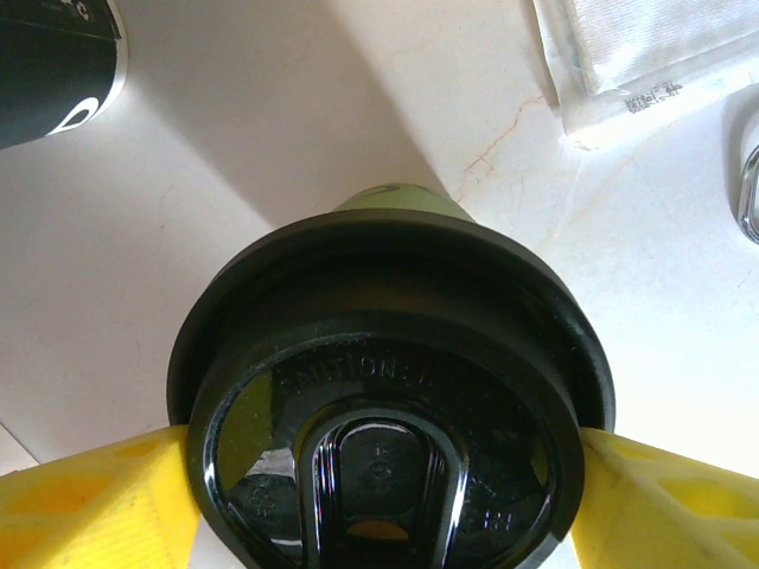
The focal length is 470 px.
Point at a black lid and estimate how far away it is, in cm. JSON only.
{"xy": [388, 376], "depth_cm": 7.4}
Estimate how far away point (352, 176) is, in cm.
18.3
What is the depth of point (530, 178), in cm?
17.8
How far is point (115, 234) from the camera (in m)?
0.199
